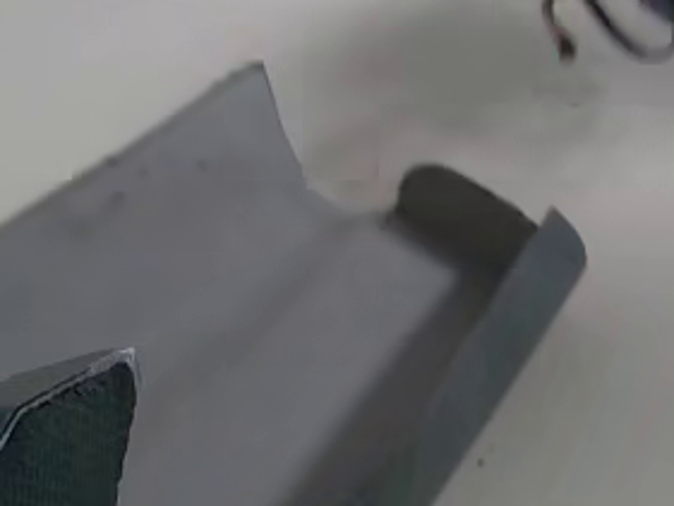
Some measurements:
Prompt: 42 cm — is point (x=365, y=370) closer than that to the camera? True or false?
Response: True.

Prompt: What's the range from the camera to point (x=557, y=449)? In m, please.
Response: Approx. 0.226 m.

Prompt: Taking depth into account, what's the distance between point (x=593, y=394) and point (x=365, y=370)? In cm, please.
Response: Approx. 5.9 cm.

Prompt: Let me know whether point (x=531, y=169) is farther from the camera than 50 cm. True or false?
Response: False.

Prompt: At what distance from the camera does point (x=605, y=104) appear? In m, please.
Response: Approx. 0.357 m.

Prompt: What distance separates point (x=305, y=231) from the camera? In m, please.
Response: Approx. 0.277 m.

